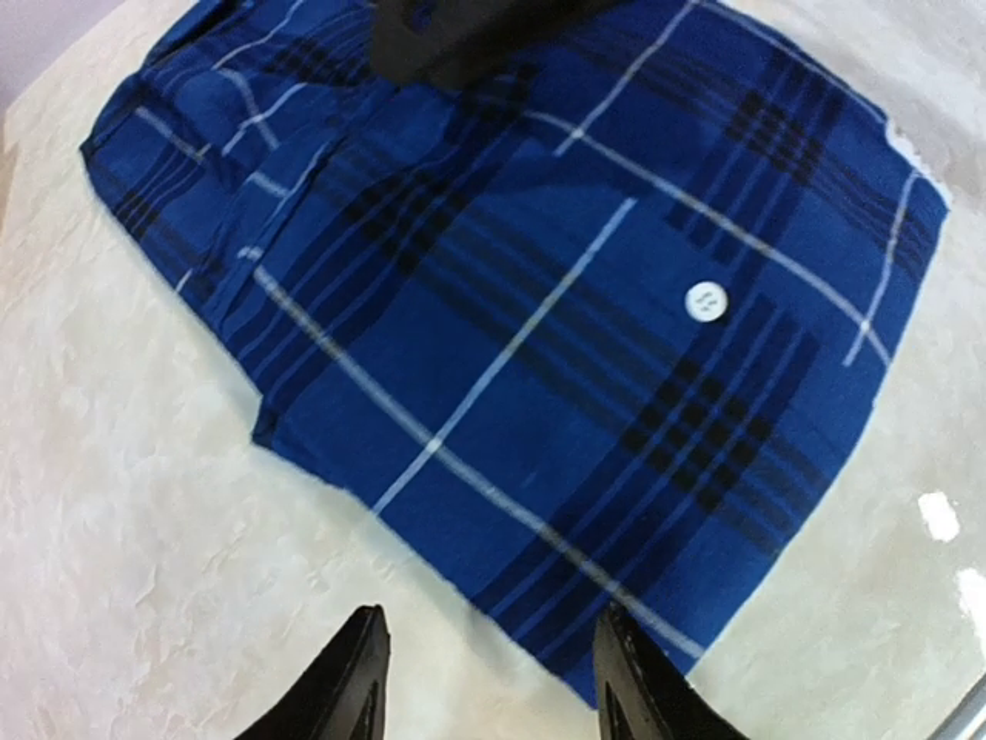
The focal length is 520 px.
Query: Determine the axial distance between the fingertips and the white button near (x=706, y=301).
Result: Something like 3.4 inches.
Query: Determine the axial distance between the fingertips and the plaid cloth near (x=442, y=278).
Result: Something like 4.0 inches.
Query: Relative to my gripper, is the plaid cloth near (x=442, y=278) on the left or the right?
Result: Easy: left.
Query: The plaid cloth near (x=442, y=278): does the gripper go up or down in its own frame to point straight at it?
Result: The gripper should go up.
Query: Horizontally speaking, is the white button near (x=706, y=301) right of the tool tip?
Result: yes
